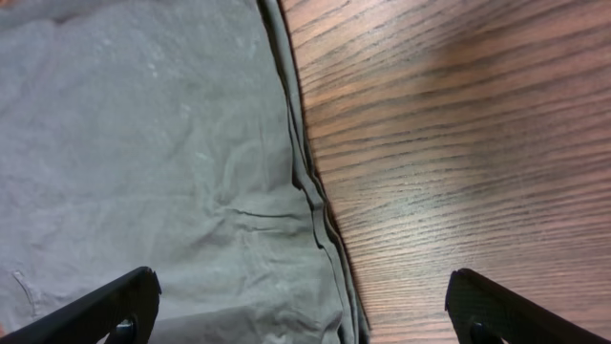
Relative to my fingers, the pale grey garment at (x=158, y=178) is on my left.
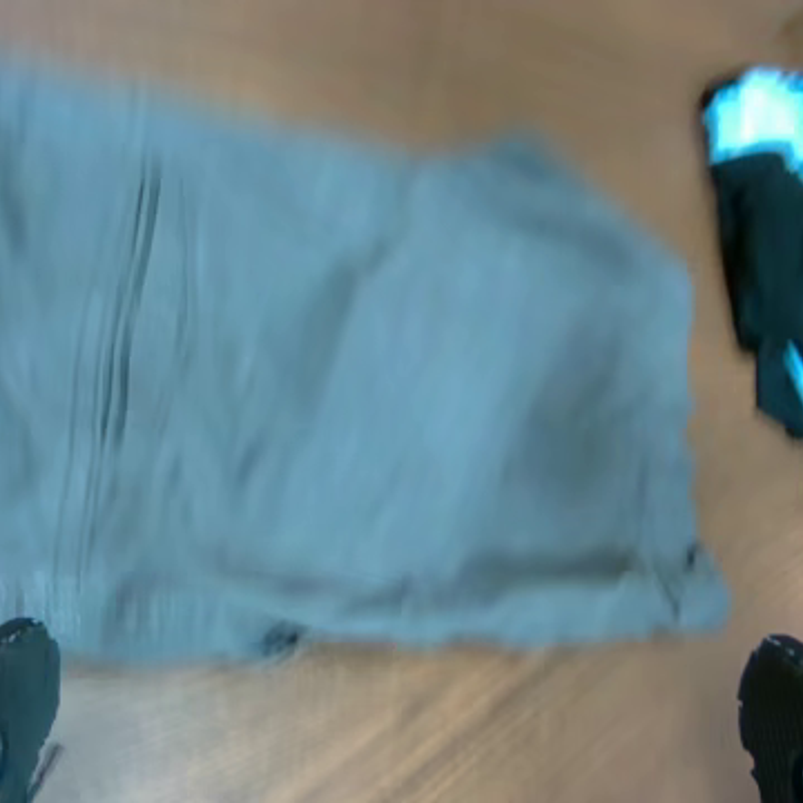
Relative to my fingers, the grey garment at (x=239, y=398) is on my left.
